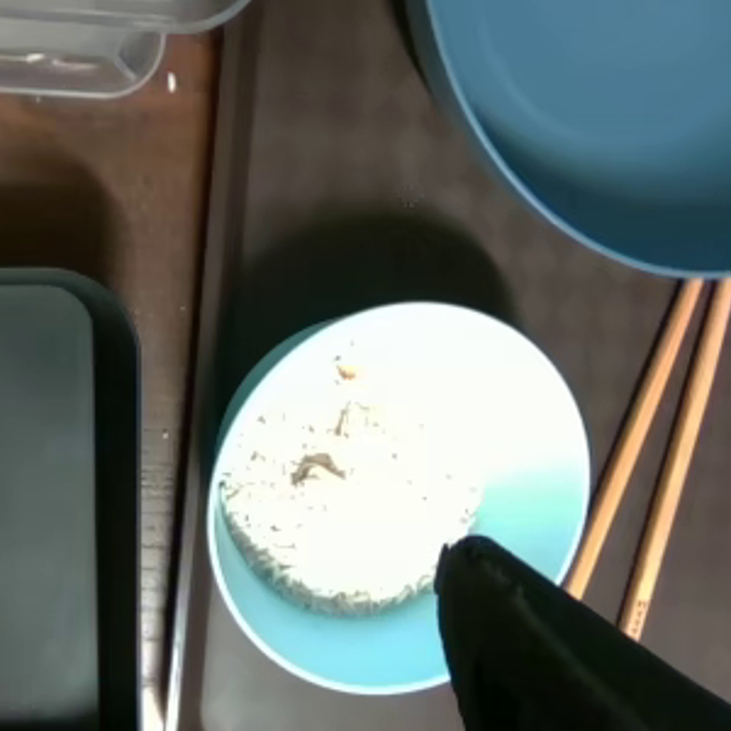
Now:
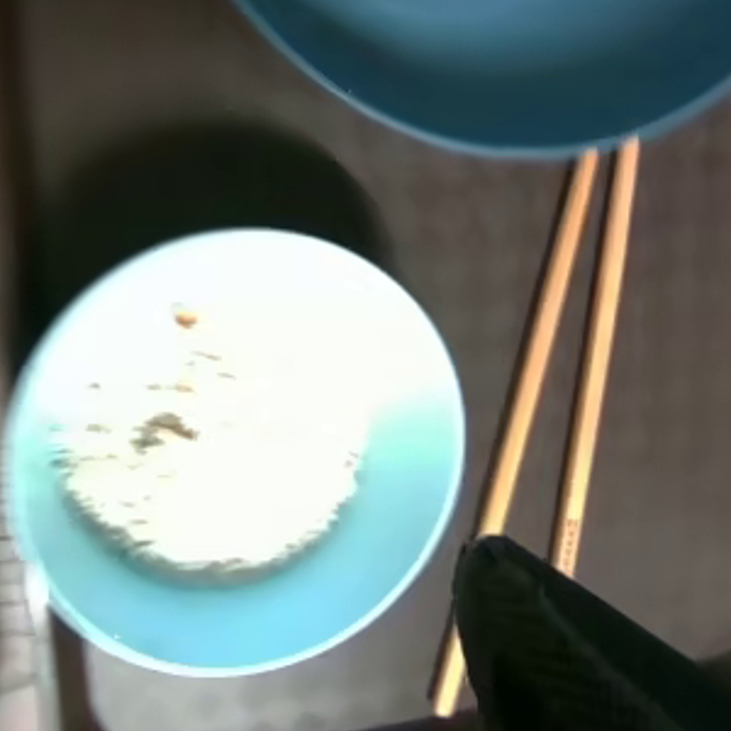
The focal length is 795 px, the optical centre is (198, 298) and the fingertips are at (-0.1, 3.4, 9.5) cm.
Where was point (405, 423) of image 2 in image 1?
[520, 486]
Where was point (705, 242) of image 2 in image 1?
out of view
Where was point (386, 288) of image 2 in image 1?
[534, 360]
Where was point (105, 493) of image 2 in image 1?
[261, 517]
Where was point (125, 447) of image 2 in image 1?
[283, 478]
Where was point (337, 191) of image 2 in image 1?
[487, 280]
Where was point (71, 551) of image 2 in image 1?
[231, 565]
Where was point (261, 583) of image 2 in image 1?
[380, 617]
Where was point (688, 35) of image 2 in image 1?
out of view
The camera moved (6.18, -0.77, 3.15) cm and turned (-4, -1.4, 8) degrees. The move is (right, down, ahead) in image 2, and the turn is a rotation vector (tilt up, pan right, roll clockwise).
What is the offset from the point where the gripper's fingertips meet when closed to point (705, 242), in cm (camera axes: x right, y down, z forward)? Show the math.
Match in image 1: out of view, so can't triangulate
Depth by eye ≈ 27.1 cm
Right of the camera ≈ 17.5 cm
Down from the camera ≈ -1.9 cm
From the fingertips = (right, down, depth) − fingertips = (17.5, -1.9, 27.1) − (-0.1, 3.4, 9.5) = (17.6, -5.3, 17.6) cm
Is that point where the fingertips would close? no
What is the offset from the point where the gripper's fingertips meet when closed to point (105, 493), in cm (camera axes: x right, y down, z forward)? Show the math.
Match in image 1: (261, 517)
Lens distortion: small
Without the rotation = (261, 517) rotated by (4, 1.4, -8) degrees = (305, 447)
Parallax in x = 305 − 105 = 200 px
Pixels from centre = 305 − 198 = 107 px
Depth = (focal length × move right − pixels from centre × move ahead) / parallax = (795 × 6.18 − 107 × 3.15) / 200 = (4913.1 − 337.05) / 200 = 4576.05 / 200 = 22.9 cm
Right of the camera = (x − centre x) × depth / focal length = (105 − 198) × 22.9 / 795 = -2.7 cm
Down from the camera = (y − centre y) × depth / focal length = (493 − 298) × 22.9 / 795 = 5.6 cm
From the fingertips = (right, down, depth) − fingertips = (-2.7, 5.6, 22.9) − (-0.1, 3.4, 9.5) = (-2.6, 2.2, 13.4) cm
Is that point where the fingertips would close? no
